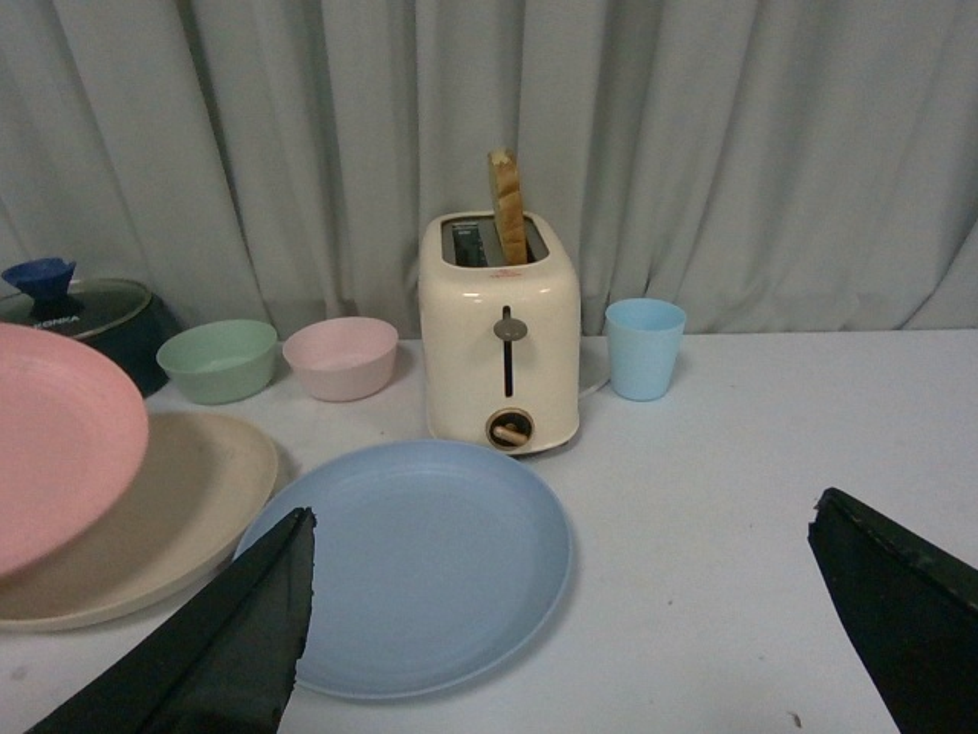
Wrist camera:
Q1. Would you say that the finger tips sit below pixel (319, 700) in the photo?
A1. No.

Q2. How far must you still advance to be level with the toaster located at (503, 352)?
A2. The approach-axis offset between the TCP and the toaster located at (503, 352) is 34.2 centimeters.

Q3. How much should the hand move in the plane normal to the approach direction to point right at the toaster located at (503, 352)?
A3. In the tool frame, pointing the fingers straight at the toaster located at (503, 352) calls for a shift of 0.2 centimeters right and 15.2 centimeters down.

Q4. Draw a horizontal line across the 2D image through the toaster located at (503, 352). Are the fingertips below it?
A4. Yes.

